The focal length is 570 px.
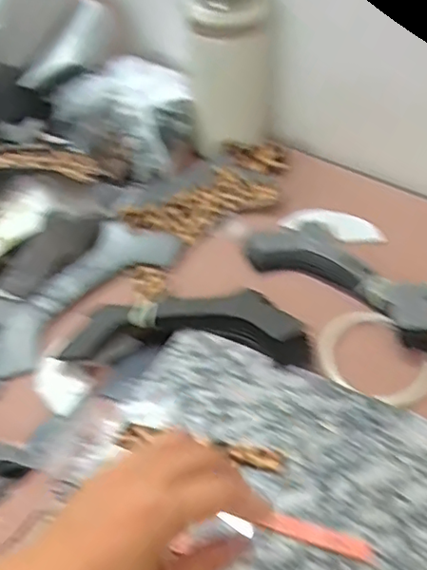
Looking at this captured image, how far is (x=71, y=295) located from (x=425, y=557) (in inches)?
13.88

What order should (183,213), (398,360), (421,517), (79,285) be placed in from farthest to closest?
(183,213), (79,285), (398,360), (421,517)

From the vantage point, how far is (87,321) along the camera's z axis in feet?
1.63

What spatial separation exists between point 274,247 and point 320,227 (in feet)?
0.18

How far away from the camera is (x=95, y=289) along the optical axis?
527 millimetres

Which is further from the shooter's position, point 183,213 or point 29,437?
point 183,213

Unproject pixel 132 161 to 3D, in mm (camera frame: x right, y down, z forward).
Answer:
(-85, -130, 607)

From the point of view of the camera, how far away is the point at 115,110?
61.9 centimetres

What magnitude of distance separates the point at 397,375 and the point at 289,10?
0.38 meters

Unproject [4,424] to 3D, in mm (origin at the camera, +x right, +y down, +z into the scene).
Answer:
(-164, 109, 442)

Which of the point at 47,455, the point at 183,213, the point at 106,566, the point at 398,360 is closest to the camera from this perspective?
the point at 106,566

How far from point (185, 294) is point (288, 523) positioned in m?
0.24

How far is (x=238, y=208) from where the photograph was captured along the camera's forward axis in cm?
60.5

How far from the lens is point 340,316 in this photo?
1.615 feet

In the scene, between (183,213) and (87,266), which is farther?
(183,213)

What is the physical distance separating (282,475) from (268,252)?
0.24m

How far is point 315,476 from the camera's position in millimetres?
385

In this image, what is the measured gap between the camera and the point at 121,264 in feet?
1.80

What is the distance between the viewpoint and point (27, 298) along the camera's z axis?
0.51 metres

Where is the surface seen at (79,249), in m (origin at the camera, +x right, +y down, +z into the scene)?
(-0.128, -0.033, 0.547)

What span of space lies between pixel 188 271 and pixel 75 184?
0.14 meters

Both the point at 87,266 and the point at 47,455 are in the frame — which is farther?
the point at 87,266

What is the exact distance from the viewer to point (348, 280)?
0.52 meters
